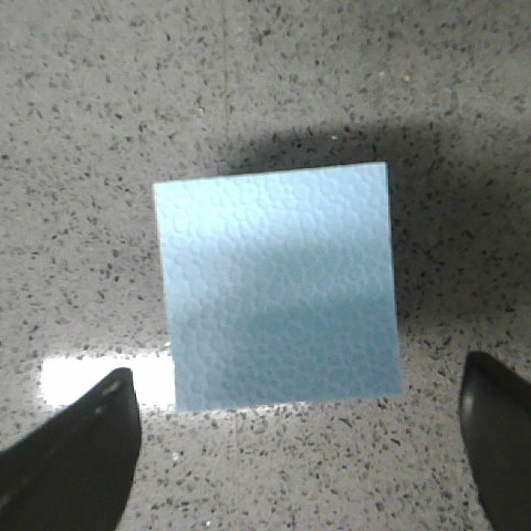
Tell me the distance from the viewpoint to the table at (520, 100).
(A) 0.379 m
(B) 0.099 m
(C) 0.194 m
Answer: C
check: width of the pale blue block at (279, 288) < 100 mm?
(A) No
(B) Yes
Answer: B
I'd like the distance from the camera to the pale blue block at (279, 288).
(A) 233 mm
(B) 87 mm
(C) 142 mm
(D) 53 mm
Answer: C
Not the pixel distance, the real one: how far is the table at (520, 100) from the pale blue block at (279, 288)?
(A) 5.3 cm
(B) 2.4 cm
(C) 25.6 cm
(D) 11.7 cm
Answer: D
